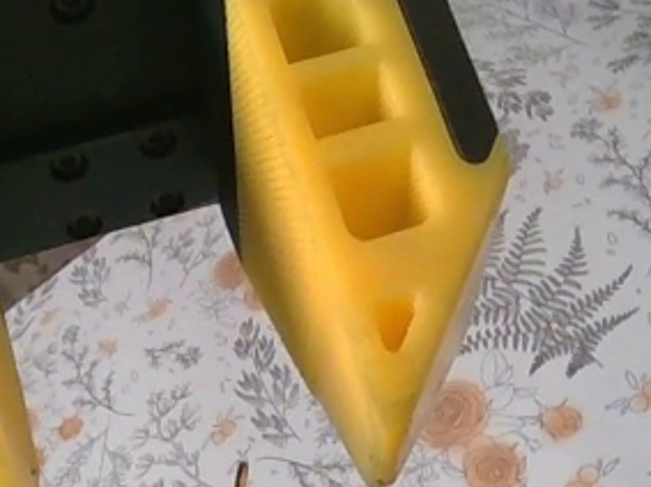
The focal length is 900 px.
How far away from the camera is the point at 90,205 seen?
0.512 ft

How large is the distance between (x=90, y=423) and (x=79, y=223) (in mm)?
470

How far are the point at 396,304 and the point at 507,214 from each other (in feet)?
1.52

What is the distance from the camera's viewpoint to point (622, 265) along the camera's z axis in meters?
0.49

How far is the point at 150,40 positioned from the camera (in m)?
0.14

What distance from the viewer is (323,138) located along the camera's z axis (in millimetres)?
114

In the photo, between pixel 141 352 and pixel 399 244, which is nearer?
pixel 399 244

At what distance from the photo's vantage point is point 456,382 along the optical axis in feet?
1.60

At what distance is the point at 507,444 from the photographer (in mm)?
452

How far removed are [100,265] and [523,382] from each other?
0.38 m

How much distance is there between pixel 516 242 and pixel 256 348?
17.1cm

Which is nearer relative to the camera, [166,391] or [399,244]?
[399,244]

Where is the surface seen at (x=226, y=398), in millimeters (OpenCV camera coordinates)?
(-62, 98, 557)

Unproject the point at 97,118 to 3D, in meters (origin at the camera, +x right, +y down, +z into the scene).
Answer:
(-0.038, -0.021, 0.147)

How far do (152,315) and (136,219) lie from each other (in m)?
0.49

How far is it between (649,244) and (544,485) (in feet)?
0.48

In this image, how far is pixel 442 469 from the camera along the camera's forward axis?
0.46 meters

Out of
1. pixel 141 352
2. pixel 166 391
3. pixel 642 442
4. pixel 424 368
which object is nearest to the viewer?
pixel 424 368

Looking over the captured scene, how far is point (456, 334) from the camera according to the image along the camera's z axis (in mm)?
106

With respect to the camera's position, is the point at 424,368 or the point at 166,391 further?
the point at 166,391

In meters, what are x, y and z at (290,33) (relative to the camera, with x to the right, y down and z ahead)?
(-0.005, -0.026, 0.117)

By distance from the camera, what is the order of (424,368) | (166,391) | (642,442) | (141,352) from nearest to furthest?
(424,368) < (642,442) < (166,391) < (141,352)

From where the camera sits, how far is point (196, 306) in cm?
62.8
